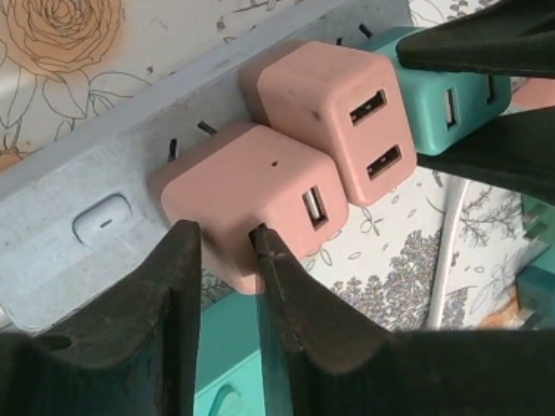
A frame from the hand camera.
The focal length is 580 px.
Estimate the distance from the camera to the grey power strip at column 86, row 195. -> 16.7 cm
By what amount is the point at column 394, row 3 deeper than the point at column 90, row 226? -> 4.0 cm
